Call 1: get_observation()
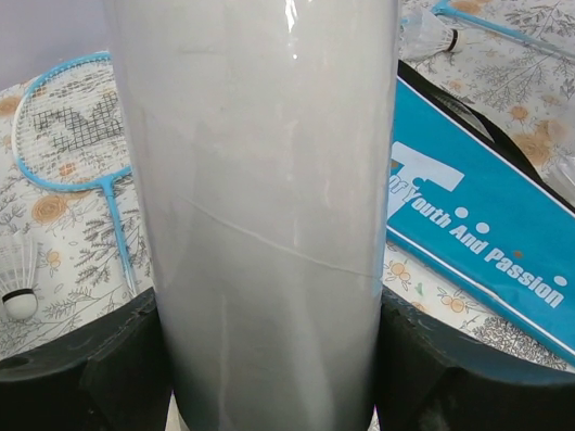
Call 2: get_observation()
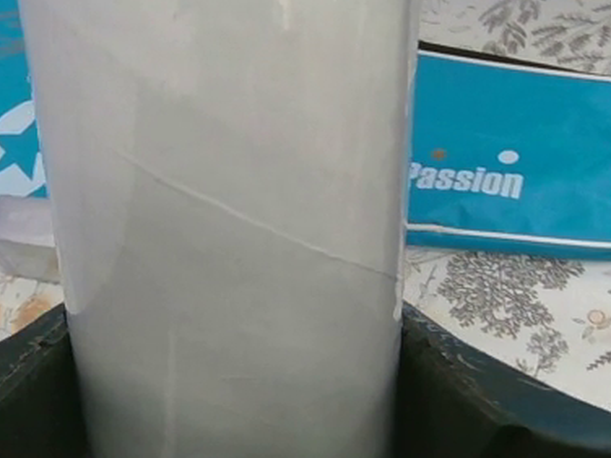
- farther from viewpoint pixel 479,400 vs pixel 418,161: pixel 418,161
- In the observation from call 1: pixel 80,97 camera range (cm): 56
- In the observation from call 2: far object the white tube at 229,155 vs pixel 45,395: pixel 45,395
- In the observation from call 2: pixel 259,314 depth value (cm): 9
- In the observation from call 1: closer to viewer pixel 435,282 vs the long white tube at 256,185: long white tube at 256,185
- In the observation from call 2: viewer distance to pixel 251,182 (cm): 8
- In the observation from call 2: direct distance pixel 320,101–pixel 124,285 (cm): 4
